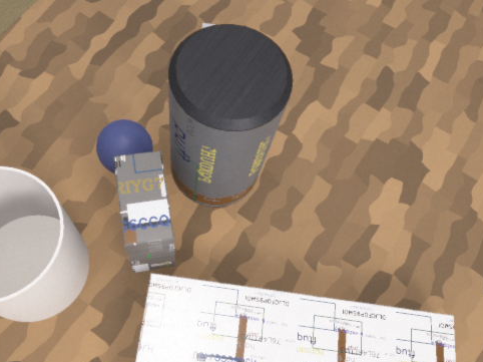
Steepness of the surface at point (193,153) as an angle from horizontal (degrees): 90 degrees
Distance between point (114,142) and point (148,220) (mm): 77 mm
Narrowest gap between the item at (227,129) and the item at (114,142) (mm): 13 mm
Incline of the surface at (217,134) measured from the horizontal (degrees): 90 degrees
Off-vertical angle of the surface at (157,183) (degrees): 90 degrees
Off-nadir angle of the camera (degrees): 24 degrees
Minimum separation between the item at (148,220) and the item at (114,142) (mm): 11 mm
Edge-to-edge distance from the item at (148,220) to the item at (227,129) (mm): 10 mm
